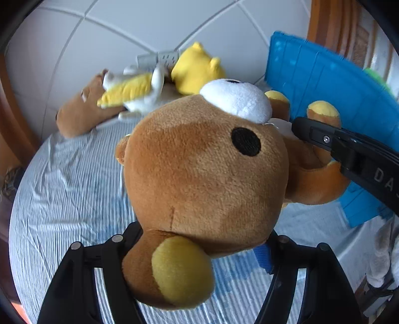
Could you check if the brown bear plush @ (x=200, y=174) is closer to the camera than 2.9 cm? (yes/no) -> no
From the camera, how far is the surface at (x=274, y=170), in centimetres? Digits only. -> 6.5
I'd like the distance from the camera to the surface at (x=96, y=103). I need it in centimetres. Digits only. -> 34.6
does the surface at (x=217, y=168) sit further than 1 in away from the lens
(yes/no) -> yes
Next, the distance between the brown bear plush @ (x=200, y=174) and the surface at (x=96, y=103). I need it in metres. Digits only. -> 0.456
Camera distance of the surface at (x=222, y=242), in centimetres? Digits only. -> 6.4
